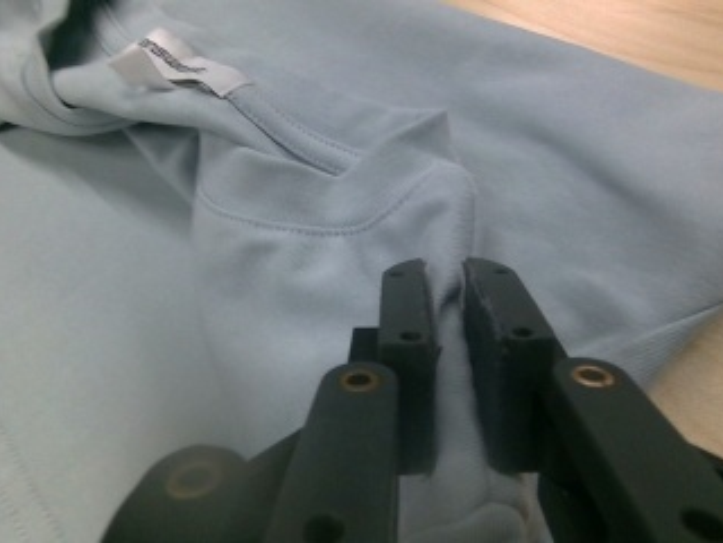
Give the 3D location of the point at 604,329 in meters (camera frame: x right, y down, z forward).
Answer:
(0.051, 0.012, 0.099)

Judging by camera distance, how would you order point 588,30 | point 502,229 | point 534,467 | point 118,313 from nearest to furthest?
point 534,467, point 502,229, point 118,313, point 588,30

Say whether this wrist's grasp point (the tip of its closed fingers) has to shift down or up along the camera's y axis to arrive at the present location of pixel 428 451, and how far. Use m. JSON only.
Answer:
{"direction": "down", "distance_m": 0.023}

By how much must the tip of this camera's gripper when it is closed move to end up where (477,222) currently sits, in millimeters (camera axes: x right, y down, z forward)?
(16, -21, 31)

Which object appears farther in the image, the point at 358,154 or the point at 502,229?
the point at 358,154

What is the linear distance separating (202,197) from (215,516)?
13.2 centimetres

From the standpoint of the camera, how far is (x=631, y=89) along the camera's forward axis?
152 millimetres

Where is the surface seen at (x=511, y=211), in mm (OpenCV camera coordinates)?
(45, -18, 142)

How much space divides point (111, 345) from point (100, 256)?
37 millimetres

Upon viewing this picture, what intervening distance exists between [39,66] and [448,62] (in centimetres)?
16.3

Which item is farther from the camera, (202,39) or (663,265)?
(202,39)

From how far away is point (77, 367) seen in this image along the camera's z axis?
0.494 ft

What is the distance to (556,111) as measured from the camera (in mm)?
157

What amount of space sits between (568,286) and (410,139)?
73mm

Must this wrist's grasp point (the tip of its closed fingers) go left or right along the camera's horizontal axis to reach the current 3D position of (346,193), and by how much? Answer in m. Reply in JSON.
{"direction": "left", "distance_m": 0.022}

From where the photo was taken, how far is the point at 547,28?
20.3 cm

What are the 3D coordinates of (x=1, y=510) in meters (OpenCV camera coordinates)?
(-0.090, 0.060, 0.131)

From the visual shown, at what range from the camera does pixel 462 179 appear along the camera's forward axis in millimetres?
138

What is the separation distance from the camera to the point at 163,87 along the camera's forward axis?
192 mm

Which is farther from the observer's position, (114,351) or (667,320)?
(114,351)

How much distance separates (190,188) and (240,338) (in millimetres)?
82

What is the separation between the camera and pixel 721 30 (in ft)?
0.60

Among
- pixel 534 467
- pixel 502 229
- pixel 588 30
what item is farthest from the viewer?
pixel 588 30

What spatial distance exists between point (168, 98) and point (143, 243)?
5.6 centimetres

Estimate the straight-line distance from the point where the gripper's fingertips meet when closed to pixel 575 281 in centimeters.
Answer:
3.3

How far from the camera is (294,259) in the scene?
5.50 inches

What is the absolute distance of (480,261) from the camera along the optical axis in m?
0.11
